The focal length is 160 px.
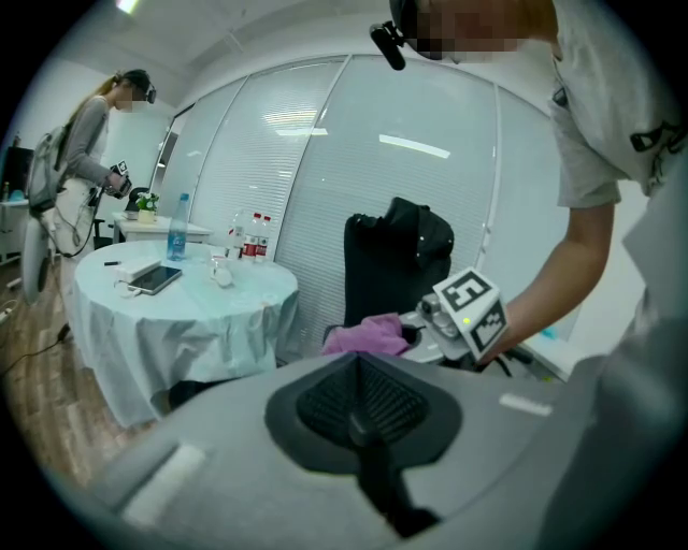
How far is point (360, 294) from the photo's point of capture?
21.43 inches

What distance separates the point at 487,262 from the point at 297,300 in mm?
993

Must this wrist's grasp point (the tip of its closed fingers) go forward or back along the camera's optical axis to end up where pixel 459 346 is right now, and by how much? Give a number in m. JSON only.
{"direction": "forward", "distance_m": 0.043}

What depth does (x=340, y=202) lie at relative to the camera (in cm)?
85.9

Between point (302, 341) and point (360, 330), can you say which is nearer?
point (360, 330)

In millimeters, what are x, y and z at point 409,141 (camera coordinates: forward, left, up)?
(742, -343, 751)

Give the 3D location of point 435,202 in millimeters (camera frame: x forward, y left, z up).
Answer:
(761, -462, 374)

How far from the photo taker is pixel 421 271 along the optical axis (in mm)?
600

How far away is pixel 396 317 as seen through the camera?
0.229m

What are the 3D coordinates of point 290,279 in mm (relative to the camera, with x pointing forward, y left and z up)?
(649, 239, -29)

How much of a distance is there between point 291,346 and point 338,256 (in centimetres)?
51.8

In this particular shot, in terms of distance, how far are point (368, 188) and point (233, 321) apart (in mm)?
849

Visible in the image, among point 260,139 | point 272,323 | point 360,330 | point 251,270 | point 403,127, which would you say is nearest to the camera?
point 360,330

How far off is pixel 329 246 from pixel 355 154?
22.13 inches

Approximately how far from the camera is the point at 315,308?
0.950 metres

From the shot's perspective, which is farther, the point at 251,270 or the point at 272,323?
the point at 251,270

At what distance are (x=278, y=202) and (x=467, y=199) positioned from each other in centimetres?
109.8

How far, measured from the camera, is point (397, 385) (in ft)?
0.216

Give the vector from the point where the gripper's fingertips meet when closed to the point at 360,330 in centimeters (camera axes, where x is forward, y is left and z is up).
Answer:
(9.9, -0.8, -2.4)

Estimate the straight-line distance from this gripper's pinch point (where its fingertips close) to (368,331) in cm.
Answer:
9.9

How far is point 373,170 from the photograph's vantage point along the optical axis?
80.3 centimetres

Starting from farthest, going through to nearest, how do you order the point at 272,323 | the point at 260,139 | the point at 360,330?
the point at 260,139
the point at 272,323
the point at 360,330

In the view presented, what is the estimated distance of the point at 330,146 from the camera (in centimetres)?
83.2

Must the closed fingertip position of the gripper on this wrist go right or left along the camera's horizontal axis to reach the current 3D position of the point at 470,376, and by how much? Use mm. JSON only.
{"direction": "right", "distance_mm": 49}

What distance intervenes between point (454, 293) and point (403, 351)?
9.7 cm

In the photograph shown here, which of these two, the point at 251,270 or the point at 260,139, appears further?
the point at 260,139

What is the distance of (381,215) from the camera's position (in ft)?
2.705
